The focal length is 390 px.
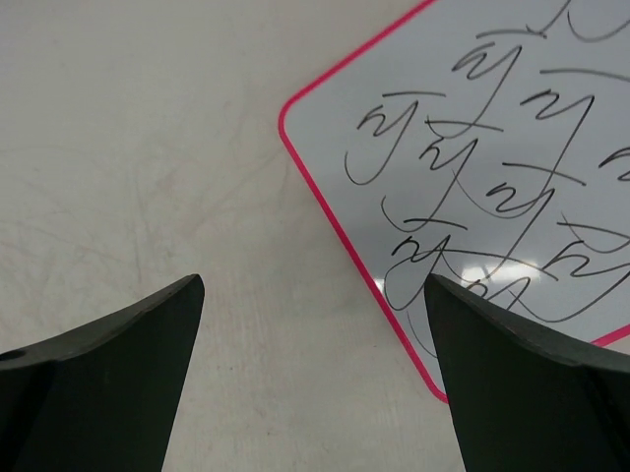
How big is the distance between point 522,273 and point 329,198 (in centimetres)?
16.4

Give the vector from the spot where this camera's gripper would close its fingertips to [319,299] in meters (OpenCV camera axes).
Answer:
(0.006, 0.036, 0.186)

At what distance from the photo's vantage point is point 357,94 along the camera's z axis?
1.100 feet

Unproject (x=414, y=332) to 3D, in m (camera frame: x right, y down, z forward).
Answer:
(0.080, 0.075, 0.303)

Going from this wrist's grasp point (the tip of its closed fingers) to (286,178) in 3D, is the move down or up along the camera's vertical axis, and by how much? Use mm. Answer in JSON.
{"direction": "up", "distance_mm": 73}

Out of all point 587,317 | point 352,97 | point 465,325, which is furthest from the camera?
point 352,97

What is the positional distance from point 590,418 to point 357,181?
0.278m

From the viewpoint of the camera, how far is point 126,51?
1.352 feet

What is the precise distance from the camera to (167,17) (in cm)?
40.3

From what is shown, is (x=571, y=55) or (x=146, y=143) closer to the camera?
(x=571, y=55)

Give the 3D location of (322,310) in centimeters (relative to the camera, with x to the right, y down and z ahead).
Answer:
(0.7, 6.3, 33.3)

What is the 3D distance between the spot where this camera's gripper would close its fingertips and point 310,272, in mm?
192

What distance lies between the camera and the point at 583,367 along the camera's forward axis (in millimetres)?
67

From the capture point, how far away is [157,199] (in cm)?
38.7

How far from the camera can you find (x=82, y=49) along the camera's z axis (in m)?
0.426

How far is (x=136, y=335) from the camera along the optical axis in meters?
0.096

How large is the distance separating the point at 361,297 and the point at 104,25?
0.407m

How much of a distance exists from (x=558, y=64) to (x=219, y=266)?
0.334 m

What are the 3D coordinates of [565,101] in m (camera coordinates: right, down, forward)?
(0.196, -0.106, 0.294)

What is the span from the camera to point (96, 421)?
3.14 inches

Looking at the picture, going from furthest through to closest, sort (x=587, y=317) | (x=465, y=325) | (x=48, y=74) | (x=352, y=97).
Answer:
(x=48, y=74) > (x=352, y=97) > (x=587, y=317) > (x=465, y=325)

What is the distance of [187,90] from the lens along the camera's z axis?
0.391 m

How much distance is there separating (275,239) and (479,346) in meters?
0.265

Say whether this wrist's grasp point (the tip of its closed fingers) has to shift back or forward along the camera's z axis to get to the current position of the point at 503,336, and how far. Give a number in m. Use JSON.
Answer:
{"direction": "back", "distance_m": 0.060}

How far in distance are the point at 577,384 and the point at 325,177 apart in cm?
28.4

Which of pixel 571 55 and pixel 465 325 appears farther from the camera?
pixel 571 55

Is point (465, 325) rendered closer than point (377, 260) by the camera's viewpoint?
Yes
